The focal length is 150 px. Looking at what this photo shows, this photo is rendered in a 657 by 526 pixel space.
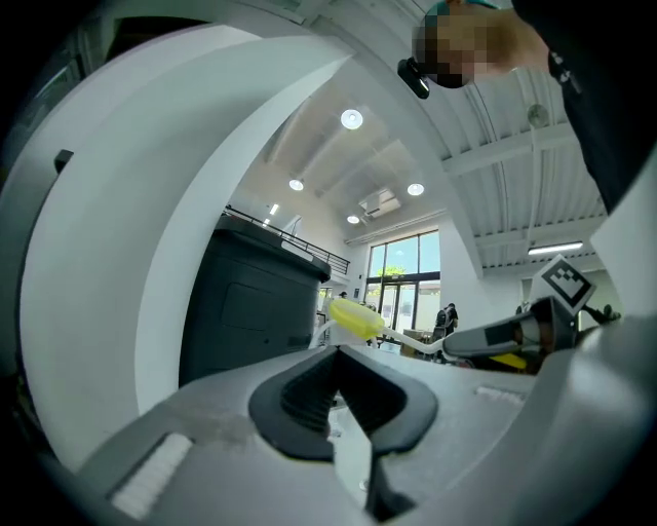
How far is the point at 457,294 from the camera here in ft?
12.129

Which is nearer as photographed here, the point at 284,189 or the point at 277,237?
the point at 277,237

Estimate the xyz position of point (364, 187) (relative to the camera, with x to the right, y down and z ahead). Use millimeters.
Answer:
(1151, -2935, 5202)

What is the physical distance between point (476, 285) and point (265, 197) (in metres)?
7.417

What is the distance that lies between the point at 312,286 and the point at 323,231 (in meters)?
6.172

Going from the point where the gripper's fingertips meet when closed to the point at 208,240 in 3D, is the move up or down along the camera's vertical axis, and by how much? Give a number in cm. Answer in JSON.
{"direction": "up", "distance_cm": 11.8}

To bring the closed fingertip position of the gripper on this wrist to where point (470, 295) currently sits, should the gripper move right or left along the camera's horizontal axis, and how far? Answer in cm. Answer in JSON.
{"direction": "right", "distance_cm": 376.4}

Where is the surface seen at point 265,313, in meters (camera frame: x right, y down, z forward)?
(-0.211, 0.143, 0.450)

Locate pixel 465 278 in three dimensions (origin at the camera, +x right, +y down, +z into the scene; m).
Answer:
(3.781, 0.308, 3.643)

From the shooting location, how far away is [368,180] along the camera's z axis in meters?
4.925

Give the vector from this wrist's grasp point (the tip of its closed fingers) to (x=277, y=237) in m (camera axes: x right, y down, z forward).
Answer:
(-0.169, -0.141, 0.321)

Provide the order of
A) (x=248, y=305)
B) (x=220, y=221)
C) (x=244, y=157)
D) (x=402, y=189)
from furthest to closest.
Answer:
(x=402, y=189) > (x=248, y=305) > (x=220, y=221) > (x=244, y=157)

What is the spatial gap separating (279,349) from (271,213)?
5984 millimetres

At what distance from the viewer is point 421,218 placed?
4.931 m

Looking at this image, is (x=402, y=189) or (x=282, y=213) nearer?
(x=402, y=189)

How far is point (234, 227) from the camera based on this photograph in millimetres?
355

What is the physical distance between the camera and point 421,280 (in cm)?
494.5

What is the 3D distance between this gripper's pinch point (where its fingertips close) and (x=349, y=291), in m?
6.847

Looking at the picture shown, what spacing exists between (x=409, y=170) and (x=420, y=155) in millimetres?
3944

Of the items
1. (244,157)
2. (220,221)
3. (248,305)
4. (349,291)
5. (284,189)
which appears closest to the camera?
(244,157)

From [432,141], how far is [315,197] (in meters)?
5.544

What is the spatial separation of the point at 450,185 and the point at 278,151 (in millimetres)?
5534

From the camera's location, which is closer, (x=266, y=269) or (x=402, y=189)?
(x=266, y=269)

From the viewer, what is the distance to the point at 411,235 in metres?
5.713

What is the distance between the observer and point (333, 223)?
677.1 centimetres

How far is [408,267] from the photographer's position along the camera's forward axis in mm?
5469

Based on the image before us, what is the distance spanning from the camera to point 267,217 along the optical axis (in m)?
5.493
